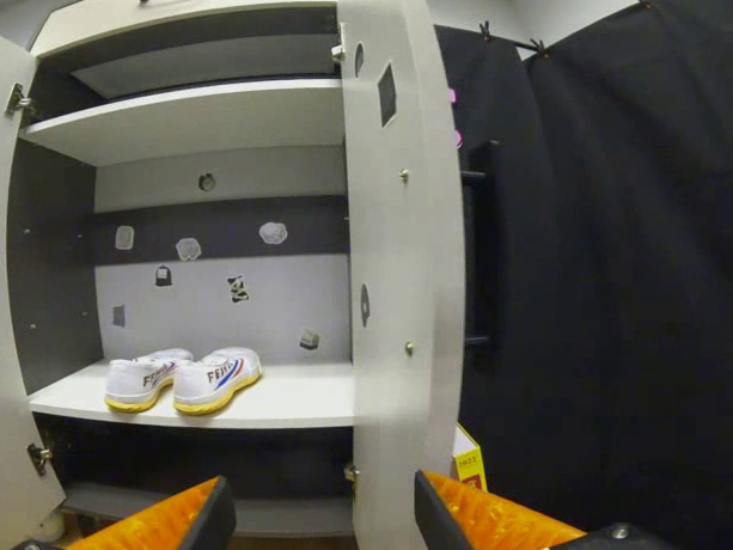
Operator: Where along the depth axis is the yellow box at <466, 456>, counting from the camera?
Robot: 454 millimetres
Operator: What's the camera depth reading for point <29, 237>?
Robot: 414 millimetres
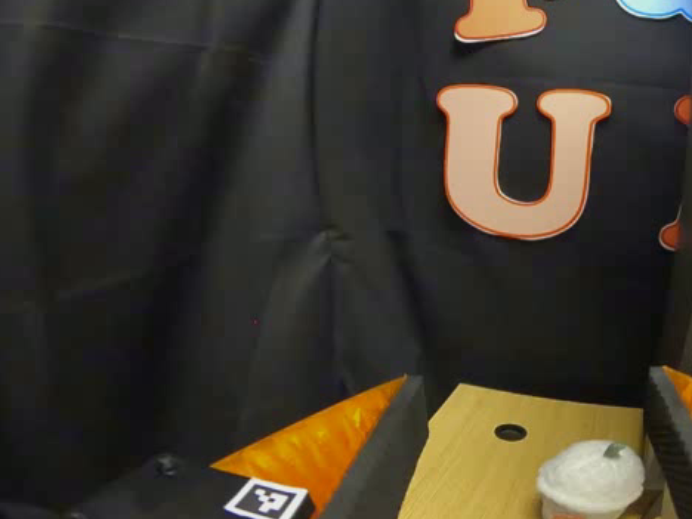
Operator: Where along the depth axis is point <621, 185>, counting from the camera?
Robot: 696 millimetres
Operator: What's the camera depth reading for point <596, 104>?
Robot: 674 millimetres
